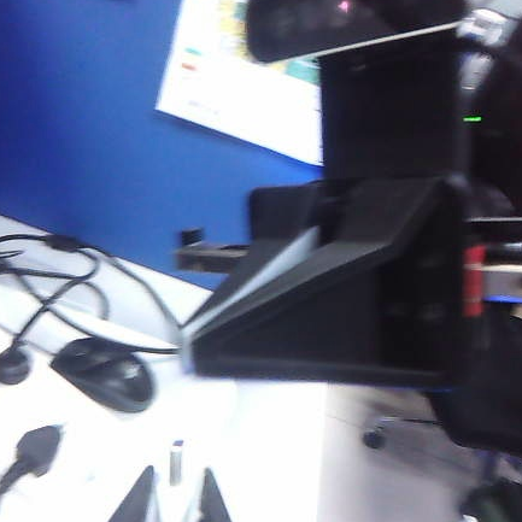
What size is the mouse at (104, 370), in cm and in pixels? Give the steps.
Physical size ≈ 10.1 cm
Edge pixels: (59, 352), (155, 390)
Size in the image = √((155 − 59)² + (390 − 352)²) = 103 px
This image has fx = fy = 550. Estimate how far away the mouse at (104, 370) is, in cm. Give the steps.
Distance = focal length × physical size ÷ size in the image = 550 × 10.1 ÷ 103 = 53.9 cm
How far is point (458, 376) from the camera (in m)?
0.153
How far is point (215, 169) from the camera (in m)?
0.703
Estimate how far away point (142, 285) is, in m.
0.785
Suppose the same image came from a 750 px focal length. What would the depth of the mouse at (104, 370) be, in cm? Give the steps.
Distance = focal length × physical size ÷ size in the image = 750 × 10.1 ÷ 103 = 73.5 cm
